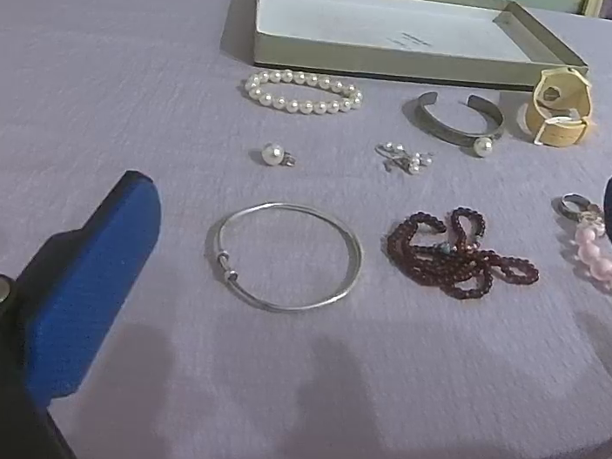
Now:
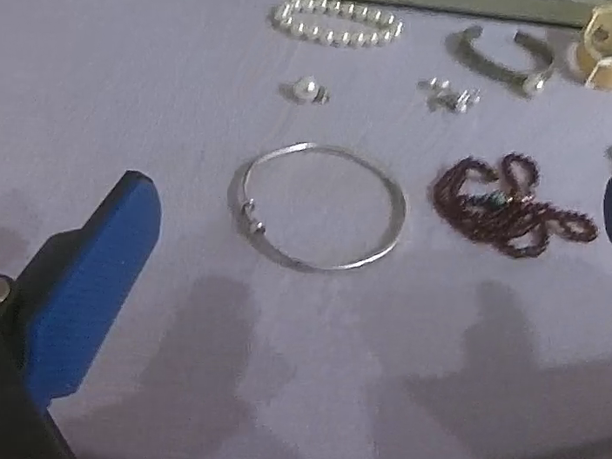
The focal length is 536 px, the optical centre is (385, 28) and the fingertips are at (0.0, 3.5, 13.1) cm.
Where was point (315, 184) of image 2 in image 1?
[282, 238]
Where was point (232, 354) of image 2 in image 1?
[213, 382]
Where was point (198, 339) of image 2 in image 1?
[182, 369]
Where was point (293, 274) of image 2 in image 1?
[264, 315]
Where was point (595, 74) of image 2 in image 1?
[543, 133]
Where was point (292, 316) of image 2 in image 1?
[264, 351]
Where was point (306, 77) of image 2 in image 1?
[273, 144]
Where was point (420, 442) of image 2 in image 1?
[381, 457]
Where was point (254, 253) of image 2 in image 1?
[229, 296]
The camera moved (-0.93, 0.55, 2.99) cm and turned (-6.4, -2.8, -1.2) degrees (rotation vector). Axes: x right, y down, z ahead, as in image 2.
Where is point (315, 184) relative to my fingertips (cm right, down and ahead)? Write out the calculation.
In image 1: (282, 238)
Lens distortion: too large to triangulate
Depth ~ 22.2 cm
Right of the camera ~ -3.0 cm
Down from the camera ~ 6.7 cm
Offset = (right, down, depth) - fingertips = (-3.0, 6.7, 22.2) - (0.0, 3.5, 13.1) = (-3.0, 3.2, 9.1) cm
Between the fingers? no
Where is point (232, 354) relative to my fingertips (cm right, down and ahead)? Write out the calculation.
In image 1: (213, 382)
Lens distortion: too large to triangulate
Depth ~ 14.3 cm
Right of the camera ~ -4.9 cm
Down from the camera ~ 10.4 cm
Offset = (right, down, depth) - fingertips = (-4.9, 10.4, 14.3) - (0.0, 3.5, 13.1) = (-4.9, 6.9, 1.2) cm
Between the fingers? no
